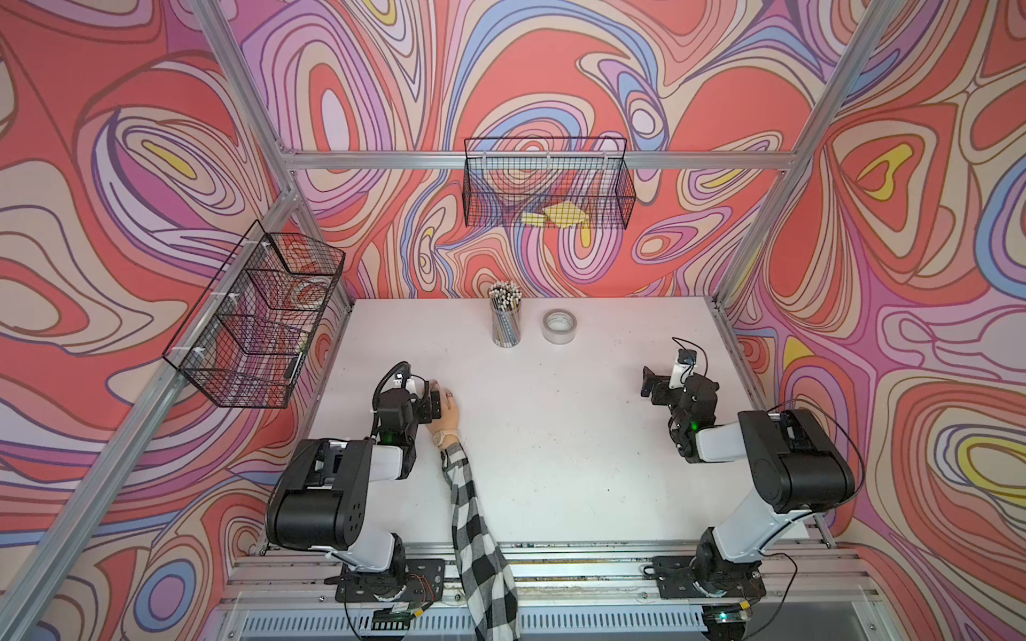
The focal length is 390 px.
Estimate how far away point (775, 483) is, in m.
0.486
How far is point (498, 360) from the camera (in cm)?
109.4
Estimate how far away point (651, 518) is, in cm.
83.2
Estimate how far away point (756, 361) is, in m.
1.100
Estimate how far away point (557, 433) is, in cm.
94.7
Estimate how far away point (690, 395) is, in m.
0.759
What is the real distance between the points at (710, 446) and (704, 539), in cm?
16.8
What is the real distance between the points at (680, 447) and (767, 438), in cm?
25.3
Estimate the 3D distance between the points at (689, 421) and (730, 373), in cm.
39.2
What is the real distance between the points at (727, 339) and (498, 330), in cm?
67.8
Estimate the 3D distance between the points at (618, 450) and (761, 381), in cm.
48.1
